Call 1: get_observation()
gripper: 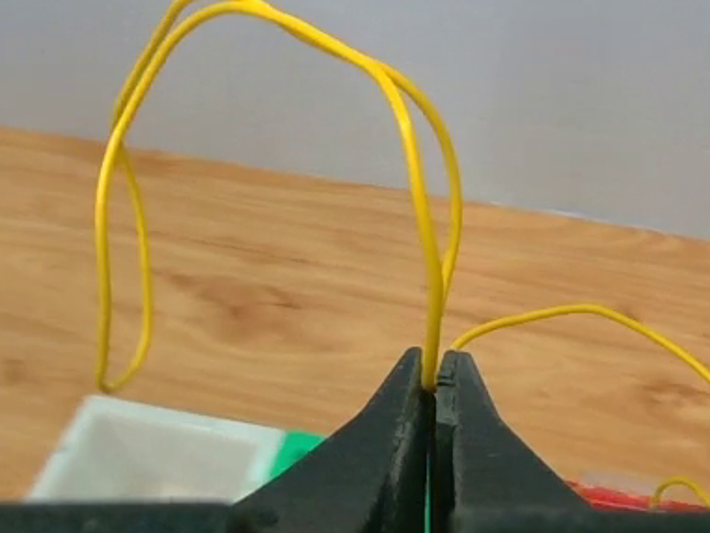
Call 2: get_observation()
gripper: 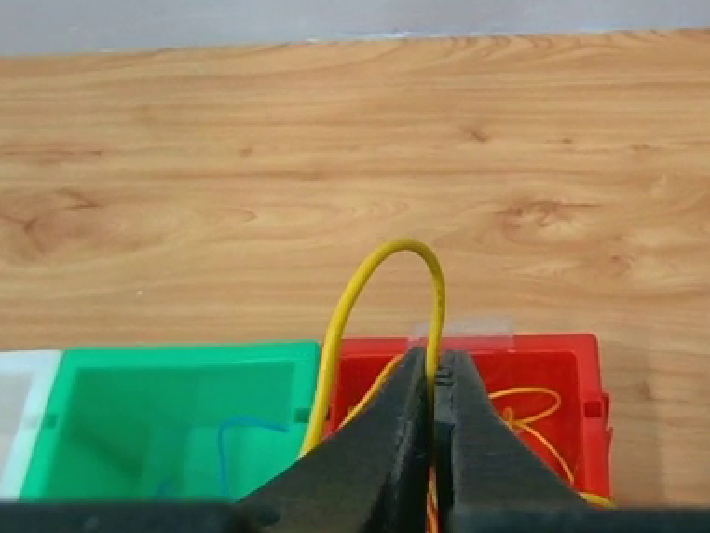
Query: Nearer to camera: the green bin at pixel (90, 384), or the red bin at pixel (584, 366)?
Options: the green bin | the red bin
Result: the red bin
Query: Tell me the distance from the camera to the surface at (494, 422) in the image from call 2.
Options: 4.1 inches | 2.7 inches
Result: 4.1 inches
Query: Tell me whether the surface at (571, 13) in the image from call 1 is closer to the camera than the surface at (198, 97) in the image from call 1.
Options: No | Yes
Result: Yes
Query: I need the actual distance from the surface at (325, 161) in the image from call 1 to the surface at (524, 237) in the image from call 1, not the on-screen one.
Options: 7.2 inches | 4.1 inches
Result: 7.2 inches
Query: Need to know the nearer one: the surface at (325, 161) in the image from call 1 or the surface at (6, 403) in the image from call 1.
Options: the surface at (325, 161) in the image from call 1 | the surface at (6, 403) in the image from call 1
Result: the surface at (6, 403) in the image from call 1
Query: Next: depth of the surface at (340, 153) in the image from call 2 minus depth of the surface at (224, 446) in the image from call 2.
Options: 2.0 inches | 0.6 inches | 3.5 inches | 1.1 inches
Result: 3.5 inches
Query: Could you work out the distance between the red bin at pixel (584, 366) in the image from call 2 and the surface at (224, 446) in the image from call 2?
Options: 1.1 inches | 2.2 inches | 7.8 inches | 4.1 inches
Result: 7.8 inches
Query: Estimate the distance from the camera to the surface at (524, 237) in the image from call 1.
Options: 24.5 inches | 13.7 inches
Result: 24.5 inches
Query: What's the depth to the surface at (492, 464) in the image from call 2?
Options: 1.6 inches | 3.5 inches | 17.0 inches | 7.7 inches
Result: 3.5 inches
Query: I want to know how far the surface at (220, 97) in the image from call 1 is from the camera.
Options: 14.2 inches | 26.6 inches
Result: 26.6 inches
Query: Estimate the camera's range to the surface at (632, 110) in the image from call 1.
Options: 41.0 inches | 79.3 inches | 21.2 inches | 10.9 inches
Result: 21.2 inches
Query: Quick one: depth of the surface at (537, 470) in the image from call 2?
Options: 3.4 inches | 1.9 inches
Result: 3.4 inches
